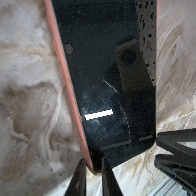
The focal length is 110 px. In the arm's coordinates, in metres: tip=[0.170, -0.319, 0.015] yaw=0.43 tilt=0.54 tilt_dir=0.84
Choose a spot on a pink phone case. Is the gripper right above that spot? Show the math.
Pink phone case: at (69, 85)
Spot straight below the gripper: (93, 166)
Gap right in the picture: about -0.016 m
Gap up in the picture: about 0.066 m
Picture right, in the arm's axes = (cos(yaw), sin(yaw)) = (cos(0.43), sin(0.43)) = (0.909, 0.417)
Picture up, in the arm's axes = (-sin(yaw), cos(yaw)) = (-0.417, 0.909)
Move = gap right * picture right + gap up * picture up = -0.016 * (0.909, 0.417) + 0.066 * (-0.417, 0.909) = (-0.042, 0.053) m
New position = tip + move = (0.170, -0.319) + (-0.042, 0.053) = (0.128, -0.266) m
Distance to move = sqrt((-0.042)^2 + 0.053^2) = 0.068 m
Lined up (within 0.02 m)? 0.068 >= 0.02, so no
